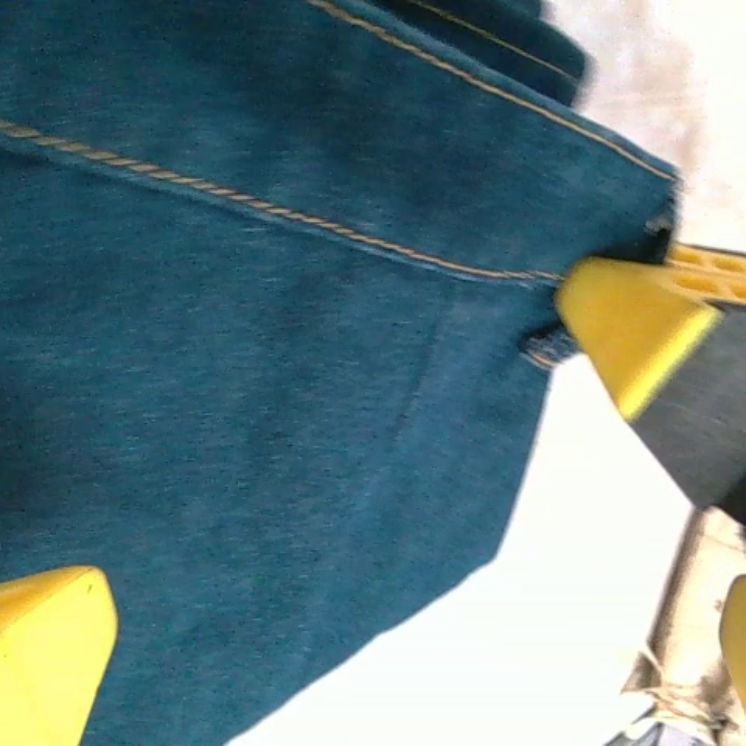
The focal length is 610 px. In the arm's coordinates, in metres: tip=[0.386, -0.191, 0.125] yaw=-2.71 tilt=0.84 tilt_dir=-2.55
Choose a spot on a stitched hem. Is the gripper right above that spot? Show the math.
Stitched hem: pixel (637, 162)
Going straight down, the gripper lands at: (116, 412)
Offset right in the image ≈ 0.089 m
Offset up in the image ≈ 0.065 m
Image right, in the arm's axes = (cos(yaw), sin(yaw)) = (cos(-2.71), sin(-2.71)) = (-0.908, -0.418)
Image up, in the arm's axes = (-sin(yaw), cos(yaw)) = (0.418, -0.908)
Move = offset right × image right + offset up × image up = 0.089 × (-0.908, -0.418) + 0.065 × (0.418, -0.908) = (-0.054, -0.096) m
Target = tip + move = (0.386, -0.191) + (-0.054, -0.096) = (0.332, -0.287) m
Distance to move = √((-0.054)² + (-0.096)²) = 0.110 m
Lined up (within 0.02 m)? 0.110 ≥ 0.02, so no
